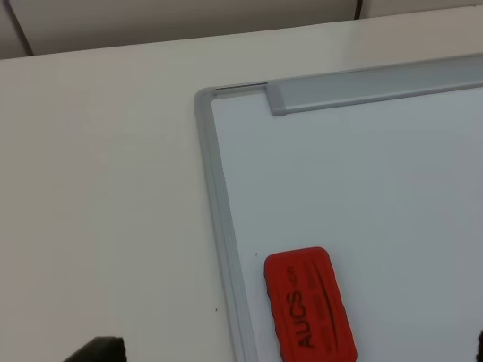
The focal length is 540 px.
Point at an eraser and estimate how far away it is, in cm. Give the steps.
Position in the image: (318, 349)
Edge pixels: (274, 321), (343, 306)
Size in pixels = √((343 − 274)² + (321 − 306)²) = 71 px
Physical size ≈ 5.7 cm
Depth = focal length × physical size ÷ size in pixels = 540 × 5.7 ÷ 71 = 43.4 cm
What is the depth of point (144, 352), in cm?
43.3
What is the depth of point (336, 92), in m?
0.589
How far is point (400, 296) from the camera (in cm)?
46.6
